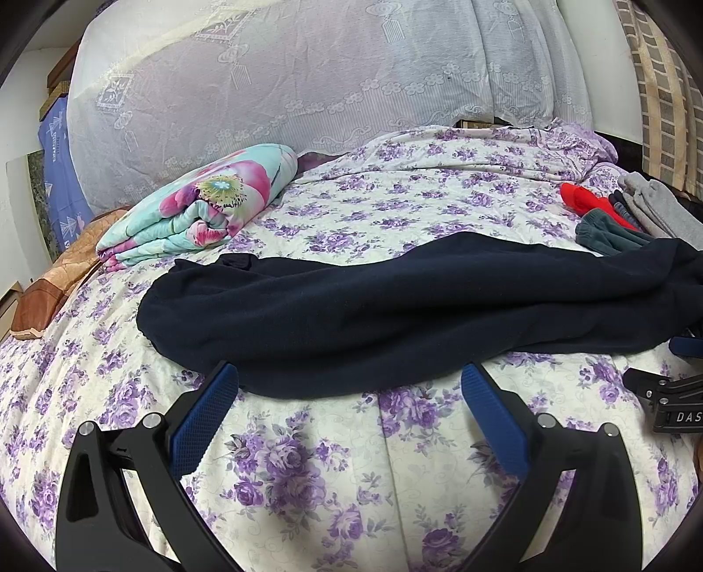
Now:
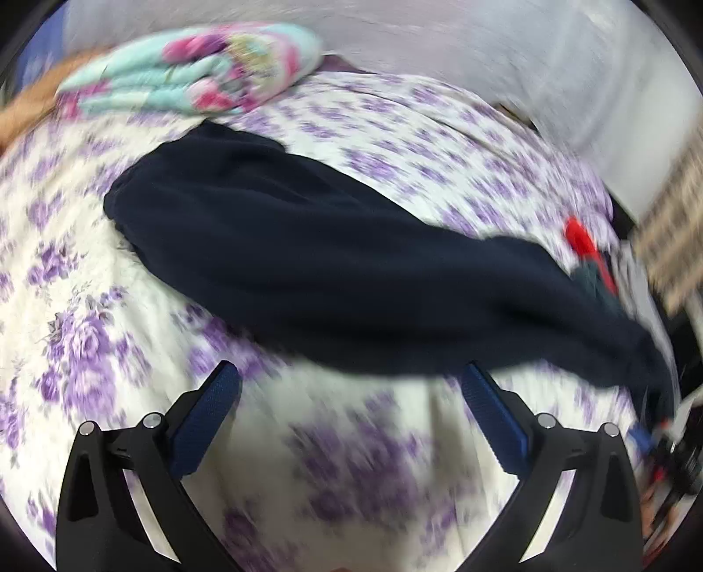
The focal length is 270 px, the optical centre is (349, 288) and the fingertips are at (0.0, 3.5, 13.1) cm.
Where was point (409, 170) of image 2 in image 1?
[370, 229]
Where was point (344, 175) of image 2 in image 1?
[297, 261]
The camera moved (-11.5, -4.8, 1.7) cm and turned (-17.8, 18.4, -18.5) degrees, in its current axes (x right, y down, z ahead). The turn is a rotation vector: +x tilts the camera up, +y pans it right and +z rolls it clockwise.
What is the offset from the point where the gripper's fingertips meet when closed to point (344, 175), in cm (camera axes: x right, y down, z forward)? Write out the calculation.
In image 1: (297, 261)
Lens distortion: small
With the camera's turn undone = (297, 261) rotated by (17.8, -18.4, 18.5) degrees = (218, 126)
Parallax in x = 218 - 344 = -126 px
Pixels from centre = 218 - 349 = -131 px
Depth = (focal length × move right - pixels from centre × move ahead) / parallax = (270 × (-11.5) - (-131) × 1.7) / (-126) = (-3105 - (-222.7)) / (-126) = -2882.3 / (-126) = 22.9 cm
Right of the camera ≈ -0.4 cm
Down from the camera ≈ -10.2 cm
From the fingertips = (right, down, depth) - fingertips = (-0.4, -10.2, 22.9) - (0.0, 3.5, 13.1) = (-0.4, -13.7, 9.8) cm
Between the fingers? no
